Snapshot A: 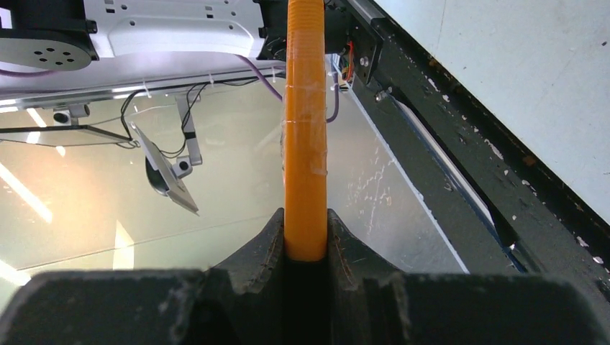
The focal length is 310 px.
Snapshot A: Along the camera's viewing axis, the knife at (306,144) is 0.11m out.
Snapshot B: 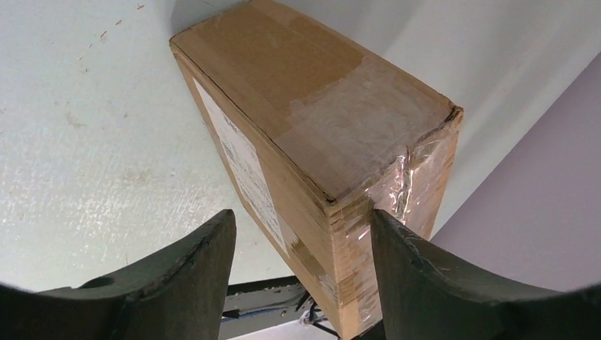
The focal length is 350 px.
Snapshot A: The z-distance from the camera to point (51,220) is 1.27m.
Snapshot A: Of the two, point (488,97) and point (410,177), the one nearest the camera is point (488,97).
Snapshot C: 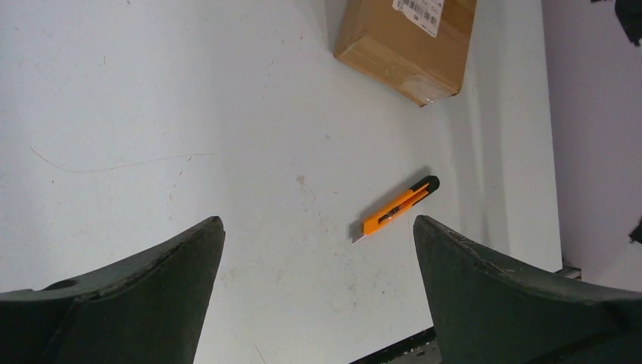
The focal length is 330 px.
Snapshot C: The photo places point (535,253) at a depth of 0.67m.
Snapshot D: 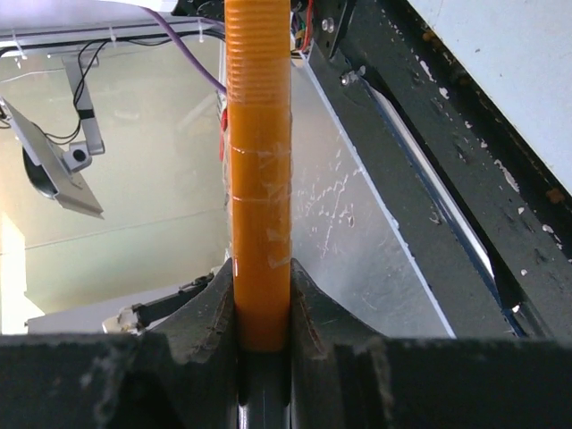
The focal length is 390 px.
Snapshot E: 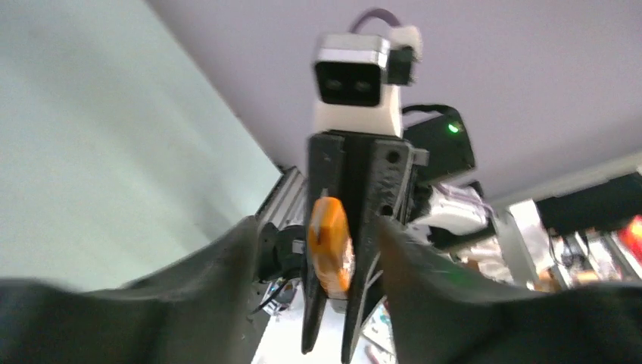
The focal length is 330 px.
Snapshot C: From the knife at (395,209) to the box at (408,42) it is 0.23m.
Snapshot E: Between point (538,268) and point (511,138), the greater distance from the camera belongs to point (538,268).
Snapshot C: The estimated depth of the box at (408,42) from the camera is 0.41m.
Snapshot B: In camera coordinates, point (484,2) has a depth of 0.36m.
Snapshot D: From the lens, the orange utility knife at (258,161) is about 0.08m away.
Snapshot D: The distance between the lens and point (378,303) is 0.41m.
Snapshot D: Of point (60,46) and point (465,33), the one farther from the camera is point (60,46).
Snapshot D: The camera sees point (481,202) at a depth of 0.26m.
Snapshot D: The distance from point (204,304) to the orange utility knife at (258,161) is 0.04m.
